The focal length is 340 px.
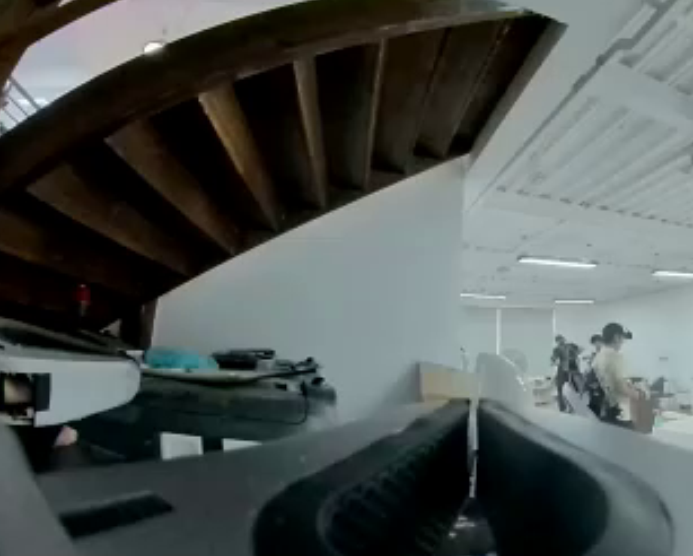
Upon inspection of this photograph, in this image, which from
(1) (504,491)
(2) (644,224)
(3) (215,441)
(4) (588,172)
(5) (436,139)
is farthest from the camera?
(2) (644,224)

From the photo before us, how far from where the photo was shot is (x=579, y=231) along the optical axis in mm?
3192

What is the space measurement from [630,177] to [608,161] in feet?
1.217

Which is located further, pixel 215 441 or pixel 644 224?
pixel 644 224

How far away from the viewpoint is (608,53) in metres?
0.889

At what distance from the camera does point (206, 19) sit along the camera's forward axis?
830 millimetres

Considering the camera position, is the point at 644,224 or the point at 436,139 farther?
the point at 644,224

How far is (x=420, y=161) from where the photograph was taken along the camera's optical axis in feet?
6.659

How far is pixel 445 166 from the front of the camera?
6.948 ft

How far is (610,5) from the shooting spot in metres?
0.694

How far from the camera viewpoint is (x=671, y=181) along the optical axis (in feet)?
6.194

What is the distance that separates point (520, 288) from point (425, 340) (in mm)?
3552

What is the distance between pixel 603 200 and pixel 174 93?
3.281 metres

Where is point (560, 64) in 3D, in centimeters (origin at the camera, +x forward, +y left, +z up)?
(103.4, -81.8, 89.0)

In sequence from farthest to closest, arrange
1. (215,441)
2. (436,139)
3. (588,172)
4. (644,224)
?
(644,224) > (588,172) > (436,139) > (215,441)

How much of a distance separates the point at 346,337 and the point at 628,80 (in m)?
2.040

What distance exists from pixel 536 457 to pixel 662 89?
2.095 metres

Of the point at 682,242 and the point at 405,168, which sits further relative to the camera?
the point at 682,242

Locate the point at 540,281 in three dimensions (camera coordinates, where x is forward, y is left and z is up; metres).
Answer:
(4.528, -2.846, -0.108)

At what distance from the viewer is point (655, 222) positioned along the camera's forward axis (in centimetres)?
259.1

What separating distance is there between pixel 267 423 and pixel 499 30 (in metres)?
1.444

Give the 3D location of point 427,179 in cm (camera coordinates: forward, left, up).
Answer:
(209.3, -49.5, 62.9)

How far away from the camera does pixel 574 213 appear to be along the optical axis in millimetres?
2689
